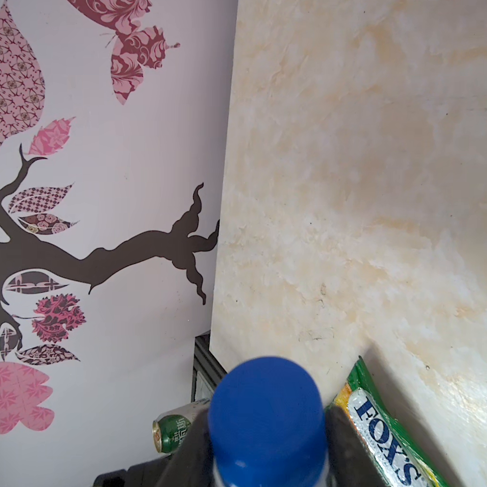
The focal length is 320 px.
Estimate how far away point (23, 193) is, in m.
0.499
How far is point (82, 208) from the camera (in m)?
0.551
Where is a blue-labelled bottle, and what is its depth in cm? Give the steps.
Location: (266, 418)
Endpoints: (214, 452), (327, 449)
Size in pixels = √((327 - 214)² + (452 - 449)²) = 113 px
Actual size ≈ 2.8 cm
Distance = focal length × actual size / size in pixels = 320 × 2.8 / 113 = 7.9 cm
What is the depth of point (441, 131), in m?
0.285
